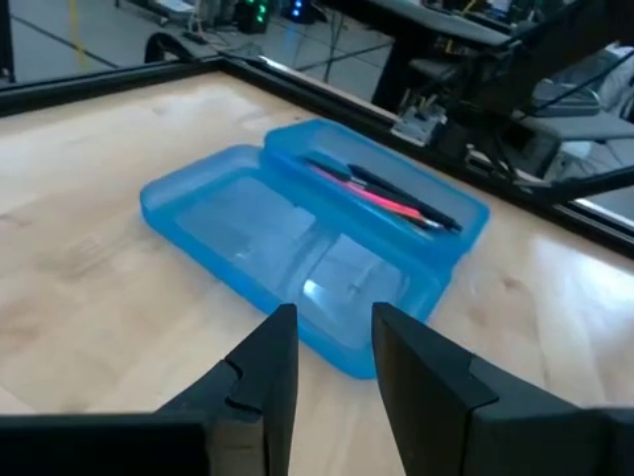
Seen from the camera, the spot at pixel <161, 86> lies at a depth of 541 millimeters.
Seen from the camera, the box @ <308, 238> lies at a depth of 358 millimeters.
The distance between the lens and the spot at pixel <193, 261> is 297 millimeters.
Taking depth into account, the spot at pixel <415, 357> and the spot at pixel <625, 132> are 1186 millimeters apart.
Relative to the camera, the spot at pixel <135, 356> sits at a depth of 222 millimeters.
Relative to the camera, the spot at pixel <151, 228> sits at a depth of 309 millimeters.
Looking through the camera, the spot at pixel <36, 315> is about 220 millimeters away.
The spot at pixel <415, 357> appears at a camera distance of 78 millimeters.
